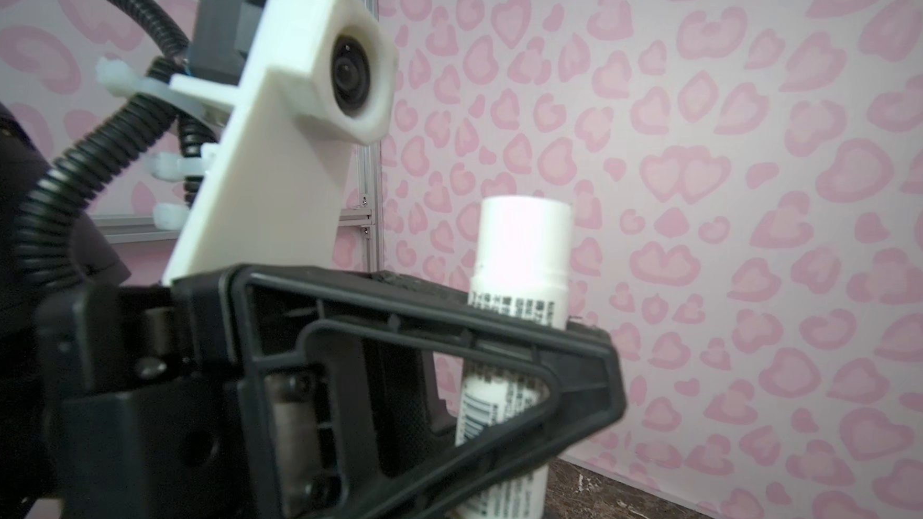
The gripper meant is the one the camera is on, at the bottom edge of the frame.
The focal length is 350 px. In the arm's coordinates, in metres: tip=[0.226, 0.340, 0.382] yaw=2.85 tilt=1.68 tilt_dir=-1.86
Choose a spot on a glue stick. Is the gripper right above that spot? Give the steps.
Glue stick: pixel (519, 250)
Spot straight below the gripper: (485, 506)
Offset right in the image ≈ 0.007 m
Offset up in the image ≈ 0.008 m
Image right, in the arm's axes = (cos(yaw), sin(yaw)) = (cos(2.85), sin(2.85)) = (-0.958, 0.287)
Image up, in the arm's axes = (-sin(yaw), cos(yaw)) = (-0.287, -0.958)
Move = offset right × image right + offset up × image up = 0.007 × (-0.958, 0.287) + 0.008 × (-0.287, -0.958) = (-0.009, -0.006) m
New position = tip + move = (0.226, 0.340) + (-0.009, -0.006) = (0.217, 0.334) m
Length of the move = √((-0.009)² + (-0.006)²) = 0.011 m
Lined up (within 0.02 m)? 0.011 < 0.02, so yes
